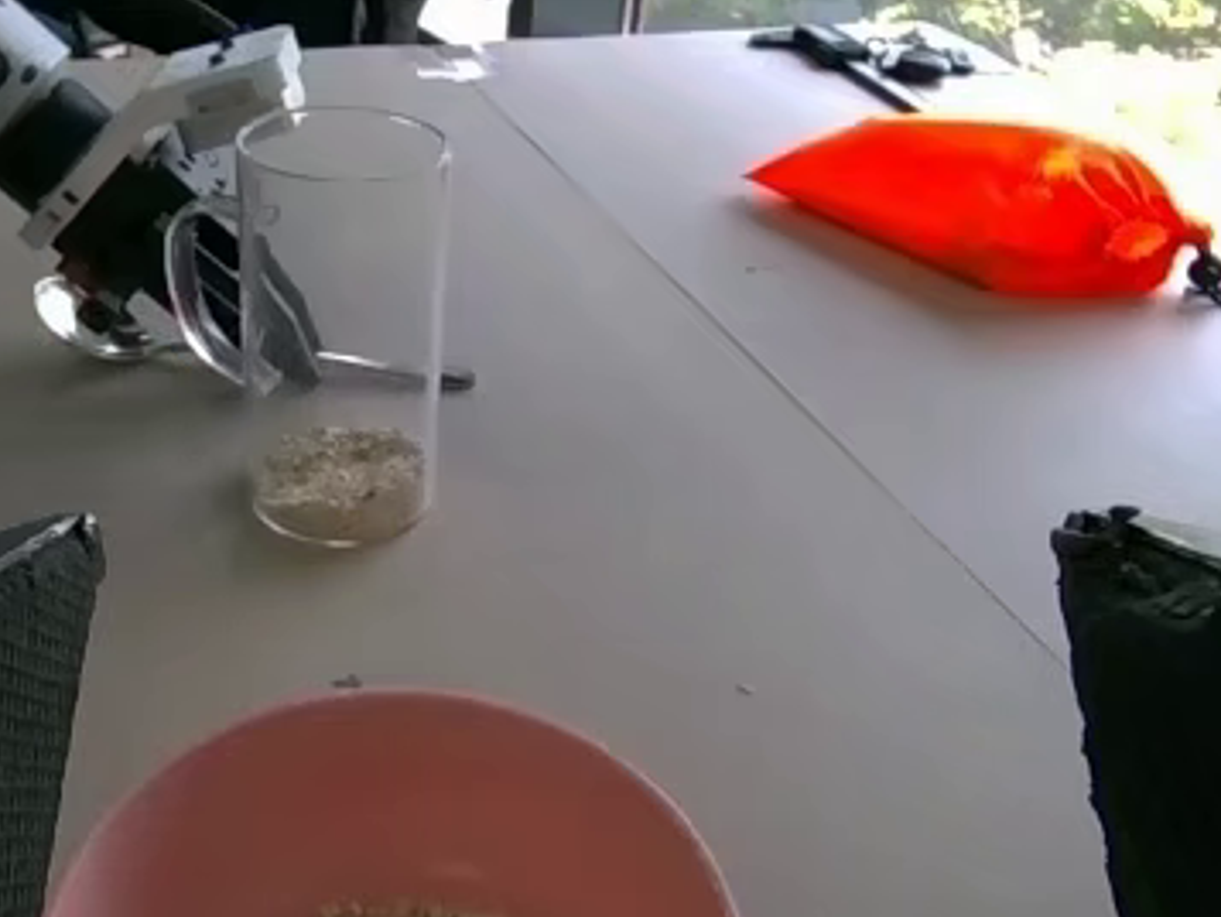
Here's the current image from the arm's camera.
Input: What is the true length of the orange pouch, not its size in pixels?
Output: 21.2cm
Input: Say the depth of the orange pouch.
Output: 61.5cm
